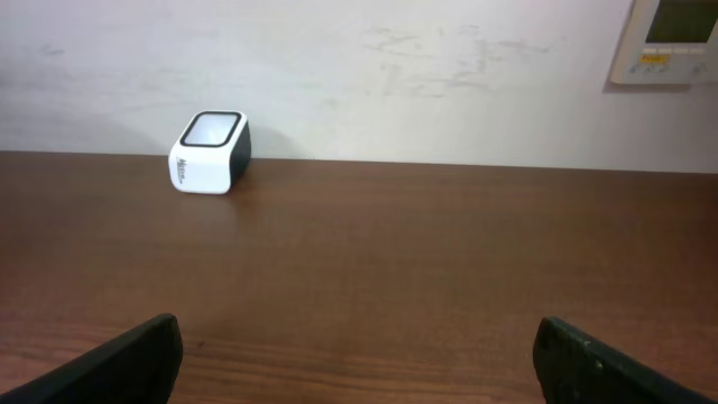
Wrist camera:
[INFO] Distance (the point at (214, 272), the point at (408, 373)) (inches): 8.6
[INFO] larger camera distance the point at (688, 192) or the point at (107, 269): point at (688, 192)
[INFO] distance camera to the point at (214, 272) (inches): 14.8
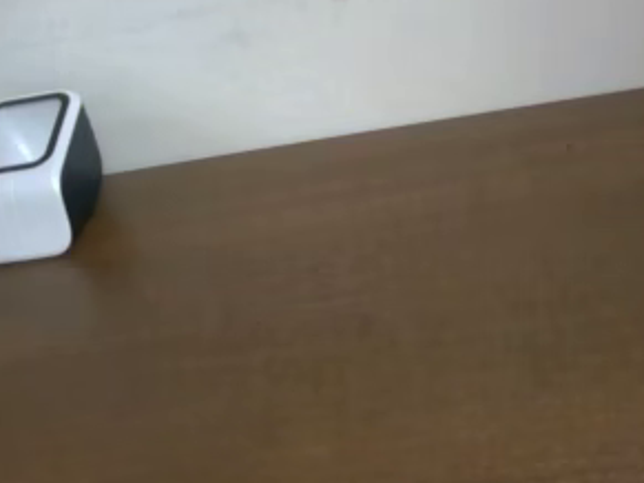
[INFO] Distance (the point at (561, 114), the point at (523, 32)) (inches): 2.9
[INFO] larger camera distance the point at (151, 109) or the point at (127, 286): point at (151, 109)
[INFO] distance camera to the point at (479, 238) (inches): 17.8
